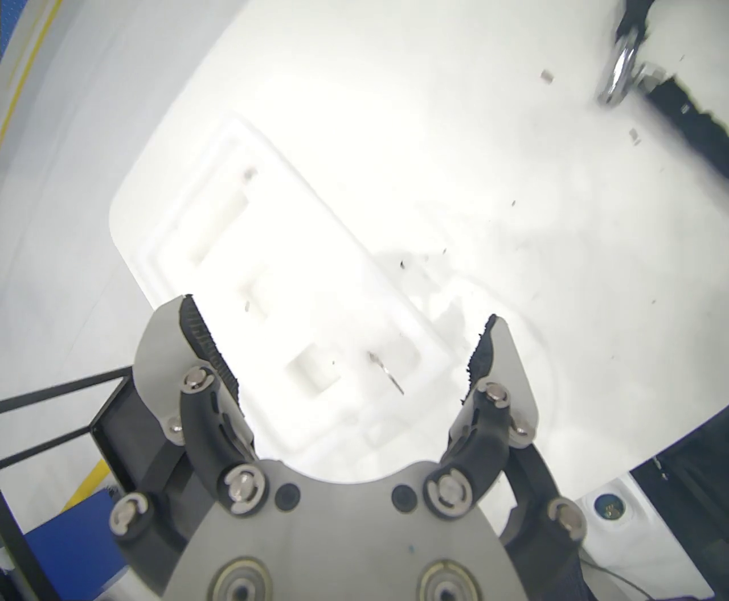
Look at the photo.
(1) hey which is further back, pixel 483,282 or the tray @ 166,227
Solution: tray @ 166,227
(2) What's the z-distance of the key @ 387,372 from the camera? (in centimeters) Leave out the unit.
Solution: 25.5
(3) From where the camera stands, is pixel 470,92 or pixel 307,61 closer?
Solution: pixel 470,92
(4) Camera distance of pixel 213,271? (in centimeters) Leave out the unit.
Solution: 27.0
